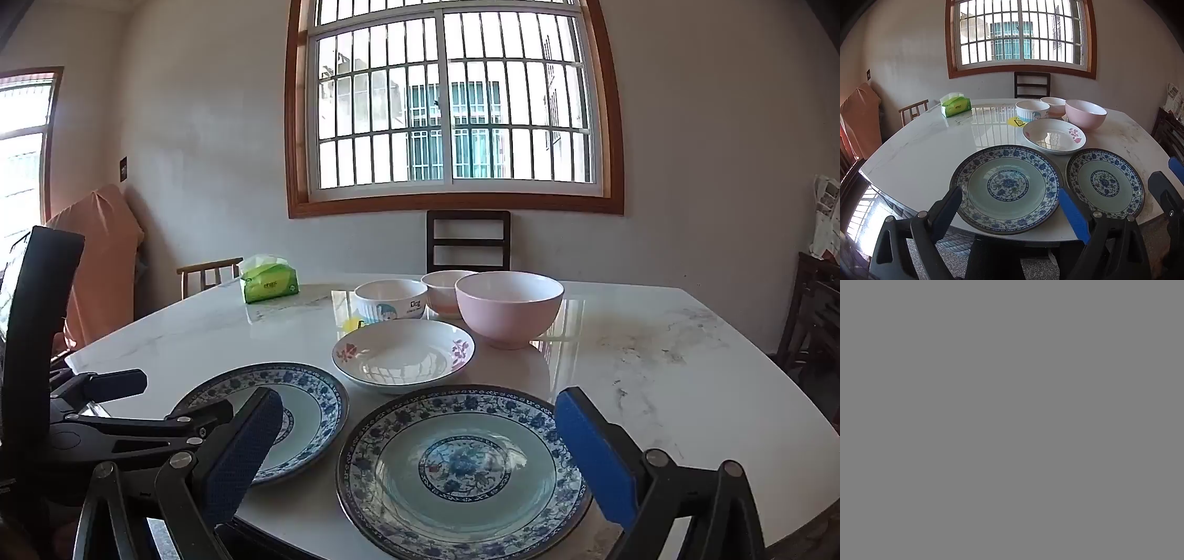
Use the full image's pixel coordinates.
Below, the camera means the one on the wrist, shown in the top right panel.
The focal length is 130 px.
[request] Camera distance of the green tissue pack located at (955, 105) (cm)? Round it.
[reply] Approx. 55 cm
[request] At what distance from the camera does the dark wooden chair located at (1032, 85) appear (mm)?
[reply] Approx. 1137 mm
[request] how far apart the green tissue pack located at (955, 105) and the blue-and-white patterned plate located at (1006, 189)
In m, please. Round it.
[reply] Approx. 0.48 m
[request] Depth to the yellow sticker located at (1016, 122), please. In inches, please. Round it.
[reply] Approx. 18 in
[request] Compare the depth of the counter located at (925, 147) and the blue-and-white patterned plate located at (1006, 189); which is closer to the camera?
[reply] The blue-and-white patterned plate
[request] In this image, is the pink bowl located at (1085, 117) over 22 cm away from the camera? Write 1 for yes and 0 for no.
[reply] 1
